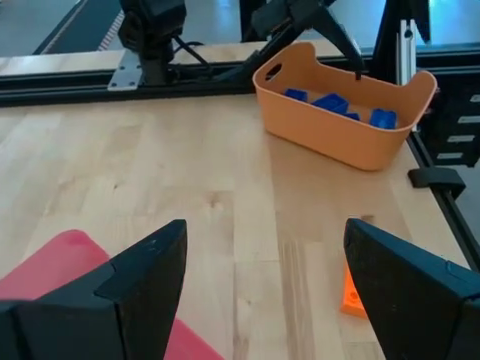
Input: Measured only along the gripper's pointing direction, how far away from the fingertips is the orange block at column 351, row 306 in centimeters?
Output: 13.0 centimetres
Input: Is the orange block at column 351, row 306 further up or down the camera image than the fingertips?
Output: down
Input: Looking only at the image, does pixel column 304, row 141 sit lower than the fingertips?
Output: no
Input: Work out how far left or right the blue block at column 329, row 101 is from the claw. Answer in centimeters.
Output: right: 12.4 centimetres
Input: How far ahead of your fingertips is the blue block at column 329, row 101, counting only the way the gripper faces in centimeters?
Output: 38.4 centimetres
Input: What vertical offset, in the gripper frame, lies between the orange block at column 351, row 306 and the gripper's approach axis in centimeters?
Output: down: 14.1 centimetres
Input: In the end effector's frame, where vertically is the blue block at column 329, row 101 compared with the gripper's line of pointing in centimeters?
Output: up: 0.7 centimetres
